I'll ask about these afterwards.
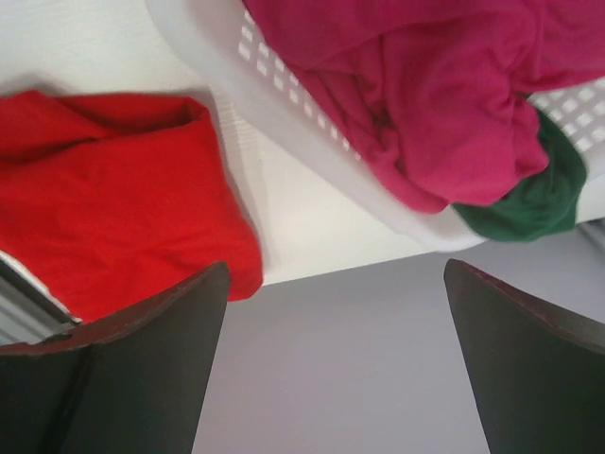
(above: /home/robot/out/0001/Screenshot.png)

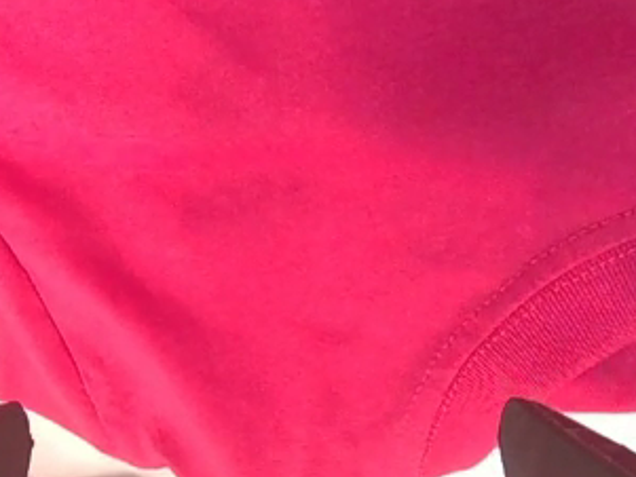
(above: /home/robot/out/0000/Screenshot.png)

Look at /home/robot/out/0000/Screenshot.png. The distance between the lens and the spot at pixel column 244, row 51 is 17.0cm.
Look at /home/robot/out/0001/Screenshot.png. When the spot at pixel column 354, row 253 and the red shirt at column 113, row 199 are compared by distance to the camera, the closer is the red shirt at column 113, row 199.
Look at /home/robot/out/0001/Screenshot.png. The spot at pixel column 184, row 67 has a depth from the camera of 23.3cm.
